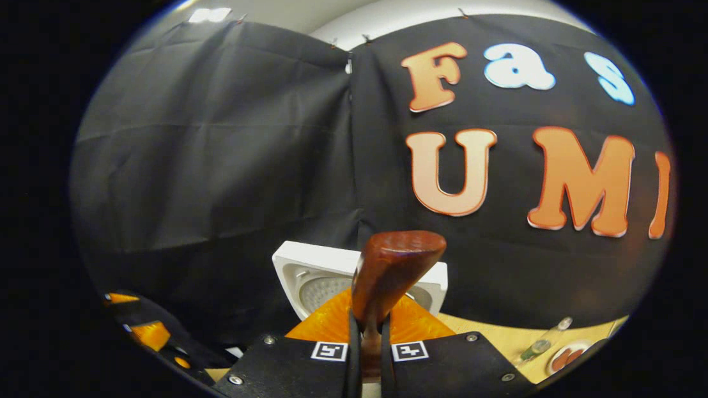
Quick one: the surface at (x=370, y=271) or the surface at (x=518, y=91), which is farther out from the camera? The surface at (x=518, y=91).
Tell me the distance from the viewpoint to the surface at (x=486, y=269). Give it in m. 0.305 meters.
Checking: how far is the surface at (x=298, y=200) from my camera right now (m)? 0.463 meters.
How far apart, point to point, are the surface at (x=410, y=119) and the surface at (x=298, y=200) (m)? 0.331 meters.
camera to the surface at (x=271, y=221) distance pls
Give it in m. 0.417 meters.
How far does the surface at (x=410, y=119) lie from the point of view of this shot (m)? 0.418 meters.
